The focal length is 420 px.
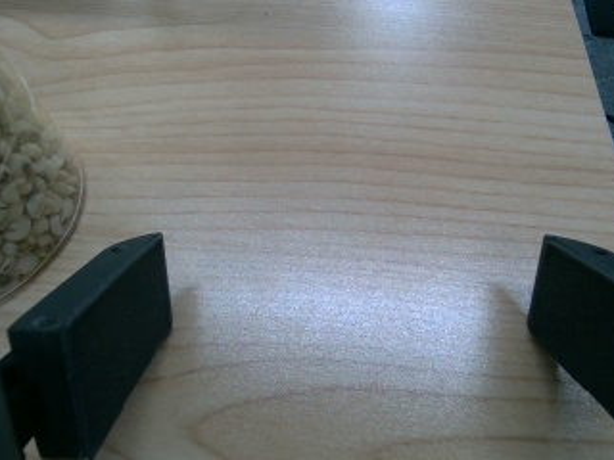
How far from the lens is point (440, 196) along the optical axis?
0.116 metres

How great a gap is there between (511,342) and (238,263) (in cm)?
6.9

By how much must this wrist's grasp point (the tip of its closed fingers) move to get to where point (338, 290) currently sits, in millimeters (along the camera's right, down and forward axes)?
(-2, 7, -9)

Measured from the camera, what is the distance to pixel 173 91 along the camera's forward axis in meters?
0.136

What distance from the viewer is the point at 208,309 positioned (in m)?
0.102

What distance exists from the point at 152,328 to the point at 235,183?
0.052m

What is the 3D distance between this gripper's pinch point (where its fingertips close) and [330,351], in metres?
0.026

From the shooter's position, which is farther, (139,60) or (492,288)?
(139,60)

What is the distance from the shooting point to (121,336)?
0.070 metres

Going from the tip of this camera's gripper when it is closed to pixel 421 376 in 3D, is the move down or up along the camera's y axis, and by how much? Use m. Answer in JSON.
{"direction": "down", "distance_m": 0.025}

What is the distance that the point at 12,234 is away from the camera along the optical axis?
0.094m

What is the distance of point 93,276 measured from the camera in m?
0.070

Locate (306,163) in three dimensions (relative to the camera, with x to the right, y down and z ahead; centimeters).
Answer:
(0.0, -1.9, 12.2)

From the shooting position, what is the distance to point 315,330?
0.099 meters

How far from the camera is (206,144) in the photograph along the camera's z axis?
0.412 feet

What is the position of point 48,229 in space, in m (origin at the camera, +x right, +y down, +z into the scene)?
(-0.064, 0.000, 0.103)

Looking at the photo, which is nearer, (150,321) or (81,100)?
(150,321)

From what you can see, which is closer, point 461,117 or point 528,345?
point 528,345

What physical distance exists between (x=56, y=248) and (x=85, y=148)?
0.113ft

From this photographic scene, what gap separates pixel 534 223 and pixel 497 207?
0.033ft

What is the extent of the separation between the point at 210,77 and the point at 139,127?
0.029m

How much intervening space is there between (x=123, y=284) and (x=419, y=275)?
6.9 centimetres

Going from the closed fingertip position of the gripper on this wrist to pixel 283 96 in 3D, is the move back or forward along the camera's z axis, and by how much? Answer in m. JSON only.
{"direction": "forward", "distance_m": 0.022}

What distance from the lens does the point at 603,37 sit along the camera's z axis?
1.078 metres

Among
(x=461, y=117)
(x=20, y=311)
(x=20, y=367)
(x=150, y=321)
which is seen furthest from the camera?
(x=461, y=117)

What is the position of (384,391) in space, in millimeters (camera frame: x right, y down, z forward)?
(17, 36, 92)

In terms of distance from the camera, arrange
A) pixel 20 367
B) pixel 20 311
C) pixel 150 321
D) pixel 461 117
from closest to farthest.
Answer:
pixel 20 367
pixel 150 321
pixel 20 311
pixel 461 117
